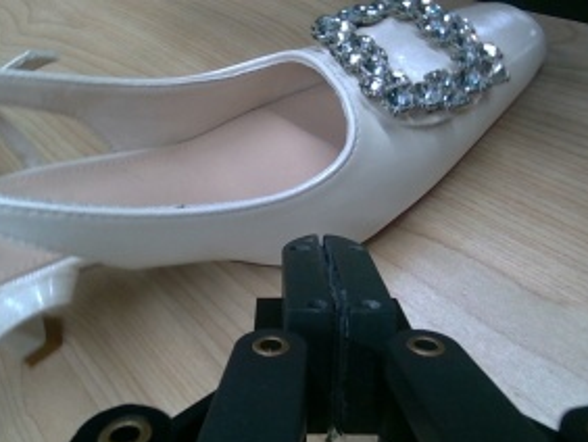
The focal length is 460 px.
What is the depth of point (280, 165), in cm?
16.5
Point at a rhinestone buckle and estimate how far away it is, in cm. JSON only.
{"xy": [449, 88], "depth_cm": 12.7}
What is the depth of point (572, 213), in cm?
13.3
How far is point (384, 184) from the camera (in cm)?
13.1
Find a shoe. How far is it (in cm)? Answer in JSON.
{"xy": [278, 149], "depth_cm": 16.7}
